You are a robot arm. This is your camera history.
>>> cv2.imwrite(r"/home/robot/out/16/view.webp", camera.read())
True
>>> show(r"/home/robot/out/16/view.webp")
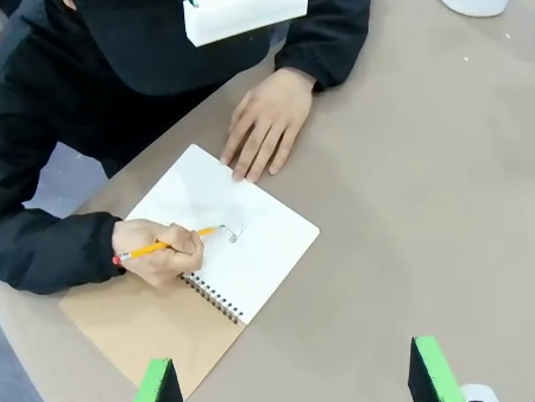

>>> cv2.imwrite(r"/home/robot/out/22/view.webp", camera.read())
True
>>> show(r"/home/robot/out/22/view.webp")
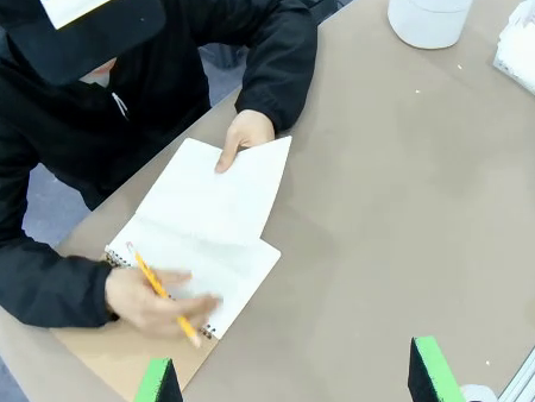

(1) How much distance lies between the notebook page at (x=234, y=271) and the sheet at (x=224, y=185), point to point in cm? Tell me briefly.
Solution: Measured in 3D, the distance from the notebook page at (x=234, y=271) to the sheet at (x=224, y=185) is 11.9cm.
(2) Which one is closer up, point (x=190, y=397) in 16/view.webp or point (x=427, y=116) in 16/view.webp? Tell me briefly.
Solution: Of point (x=190, y=397) in 16/view.webp and point (x=427, y=116) in 16/view.webp, nearest the camera position is point (x=190, y=397) in 16/view.webp.
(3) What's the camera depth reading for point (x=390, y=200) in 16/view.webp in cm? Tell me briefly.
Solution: Point (x=390, y=200) in 16/view.webp sits 51.1cm from the camera.
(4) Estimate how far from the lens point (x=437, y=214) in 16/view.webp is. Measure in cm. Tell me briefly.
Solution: Seen from the camera, point (x=437, y=214) in 16/view.webp lies at a depth of 49.7cm.
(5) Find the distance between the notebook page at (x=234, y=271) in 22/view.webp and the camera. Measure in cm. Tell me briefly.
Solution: The camera is separated from the notebook page at (x=234, y=271) in 22/view.webp by 56.1cm.
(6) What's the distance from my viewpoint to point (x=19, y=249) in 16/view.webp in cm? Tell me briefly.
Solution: Looking through the camera, point (x=19, y=249) in 16/view.webp is about 47.6cm away.
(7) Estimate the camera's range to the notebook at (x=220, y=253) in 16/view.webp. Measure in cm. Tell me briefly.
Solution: The estimated depth of the notebook at (x=220, y=253) in 16/view.webp from the camera is 50.8cm.
